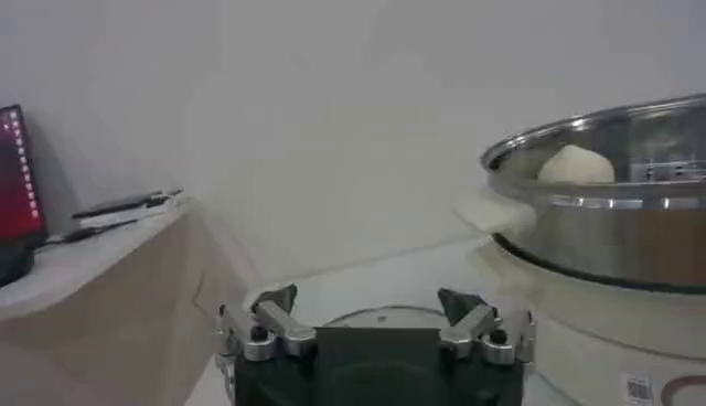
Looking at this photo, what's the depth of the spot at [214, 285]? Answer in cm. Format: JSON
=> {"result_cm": 77.3}
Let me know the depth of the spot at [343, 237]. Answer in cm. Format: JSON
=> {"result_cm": 72.5}
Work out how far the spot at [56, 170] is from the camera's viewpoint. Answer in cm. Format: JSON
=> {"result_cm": 71.4}
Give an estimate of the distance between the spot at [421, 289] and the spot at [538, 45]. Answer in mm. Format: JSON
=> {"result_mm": 444}
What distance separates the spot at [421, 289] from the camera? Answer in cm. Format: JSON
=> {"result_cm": 58.5}
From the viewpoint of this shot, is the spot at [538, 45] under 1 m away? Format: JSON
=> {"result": true}
